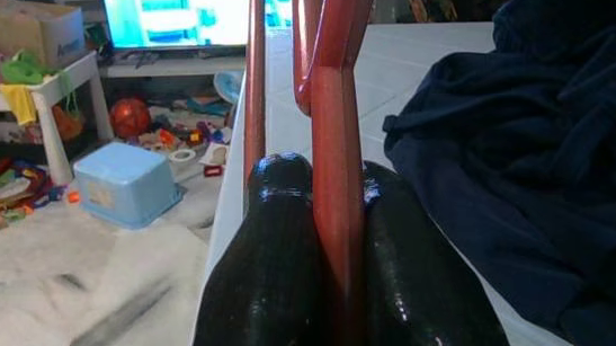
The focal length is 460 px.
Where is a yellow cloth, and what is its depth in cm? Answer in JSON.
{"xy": [16, 94], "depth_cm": 150.7}
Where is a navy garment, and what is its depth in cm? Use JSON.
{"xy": [521, 142], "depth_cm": 26.1}
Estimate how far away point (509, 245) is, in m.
0.215
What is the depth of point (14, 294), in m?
1.210
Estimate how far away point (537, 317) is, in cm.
19.2
